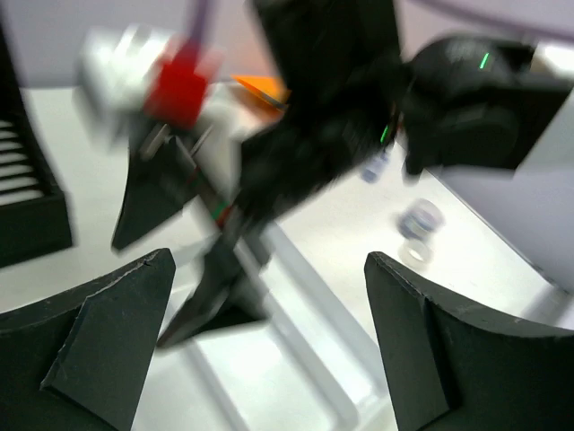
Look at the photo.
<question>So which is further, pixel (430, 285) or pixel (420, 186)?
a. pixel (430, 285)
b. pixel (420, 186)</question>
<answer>b. pixel (420, 186)</answer>
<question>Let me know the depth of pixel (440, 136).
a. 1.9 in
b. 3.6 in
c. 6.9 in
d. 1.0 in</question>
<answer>c. 6.9 in</answer>
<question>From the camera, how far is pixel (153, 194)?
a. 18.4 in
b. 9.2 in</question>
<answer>b. 9.2 in</answer>
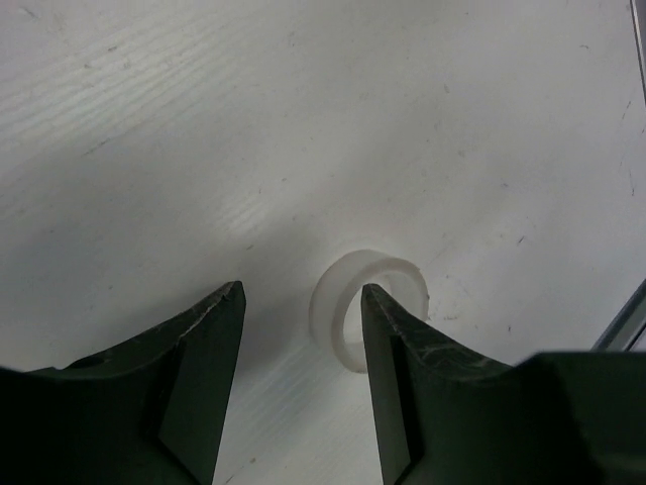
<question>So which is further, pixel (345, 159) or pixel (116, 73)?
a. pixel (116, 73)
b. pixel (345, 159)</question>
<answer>b. pixel (345, 159)</answer>
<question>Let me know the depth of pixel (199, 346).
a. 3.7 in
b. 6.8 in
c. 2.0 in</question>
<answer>a. 3.7 in</answer>
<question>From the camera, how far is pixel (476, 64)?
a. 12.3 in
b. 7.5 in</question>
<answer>b. 7.5 in</answer>
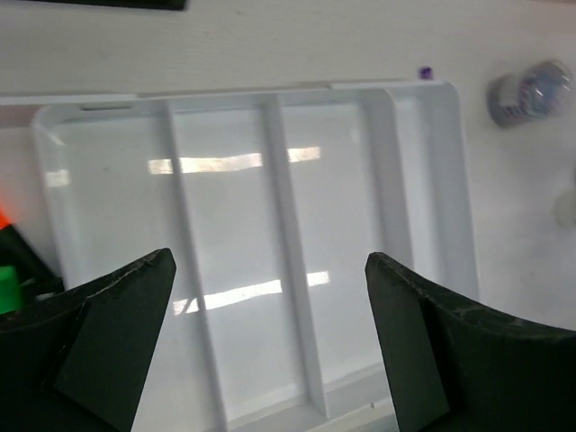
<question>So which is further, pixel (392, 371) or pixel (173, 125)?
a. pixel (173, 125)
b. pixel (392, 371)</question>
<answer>a. pixel (173, 125)</answer>
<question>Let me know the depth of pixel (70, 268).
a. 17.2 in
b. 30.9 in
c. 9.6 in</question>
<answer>c. 9.6 in</answer>
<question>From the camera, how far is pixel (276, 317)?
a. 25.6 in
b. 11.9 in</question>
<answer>b. 11.9 in</answer>
